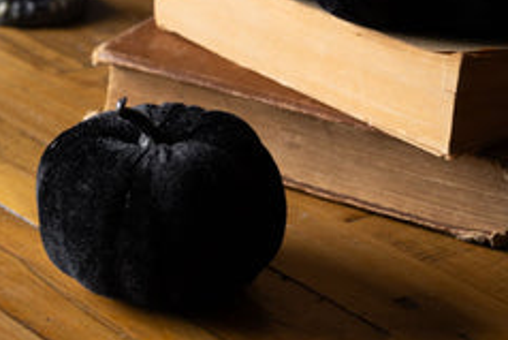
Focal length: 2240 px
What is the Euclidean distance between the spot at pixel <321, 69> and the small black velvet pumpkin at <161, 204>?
13.5 centimeters

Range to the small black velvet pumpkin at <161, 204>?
92.0 centimeters

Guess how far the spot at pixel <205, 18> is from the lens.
107.3 centimeters

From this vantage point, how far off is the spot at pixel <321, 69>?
102.3 centimeters

